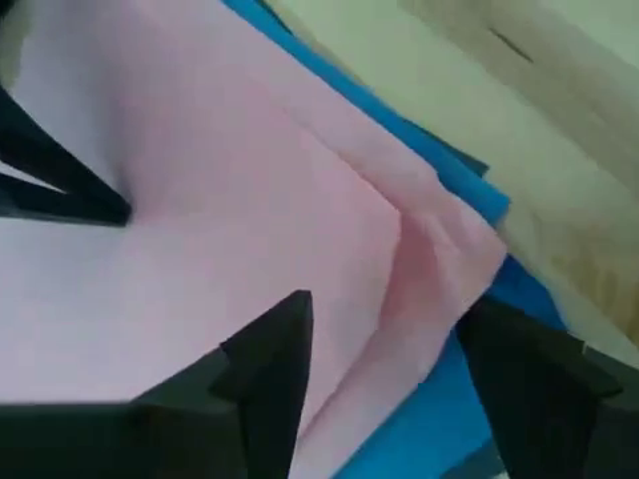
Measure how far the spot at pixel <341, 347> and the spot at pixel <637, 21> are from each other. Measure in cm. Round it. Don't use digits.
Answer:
eleven centimetres
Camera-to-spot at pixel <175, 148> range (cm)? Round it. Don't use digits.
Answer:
seventeen centimetres
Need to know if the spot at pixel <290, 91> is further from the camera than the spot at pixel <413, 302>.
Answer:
yes
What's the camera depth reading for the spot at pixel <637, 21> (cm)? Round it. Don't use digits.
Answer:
nine centimetres
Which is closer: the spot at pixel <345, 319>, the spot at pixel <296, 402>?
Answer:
the spot at pixel <296, 402>
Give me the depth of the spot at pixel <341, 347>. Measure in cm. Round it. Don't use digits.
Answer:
thirteen centimetres
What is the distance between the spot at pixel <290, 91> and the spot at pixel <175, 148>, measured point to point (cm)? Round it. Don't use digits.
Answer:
five centimetres
